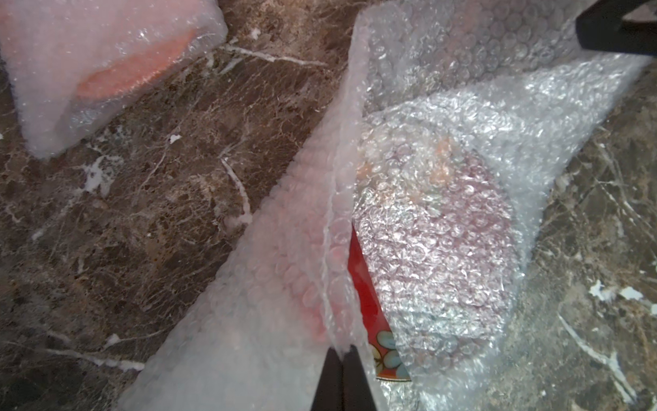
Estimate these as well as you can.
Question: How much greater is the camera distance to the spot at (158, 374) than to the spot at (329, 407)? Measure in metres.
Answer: 0.12 m.

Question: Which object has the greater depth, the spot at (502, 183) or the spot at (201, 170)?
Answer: The spot at (201, 170).

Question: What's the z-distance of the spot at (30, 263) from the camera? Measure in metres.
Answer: 0.21 m.

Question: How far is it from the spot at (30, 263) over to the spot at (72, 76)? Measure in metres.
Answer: 0.13 m.

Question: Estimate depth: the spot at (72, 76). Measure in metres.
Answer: 0.19 m.

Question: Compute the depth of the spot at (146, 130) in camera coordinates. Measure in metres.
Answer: 0.22 m.

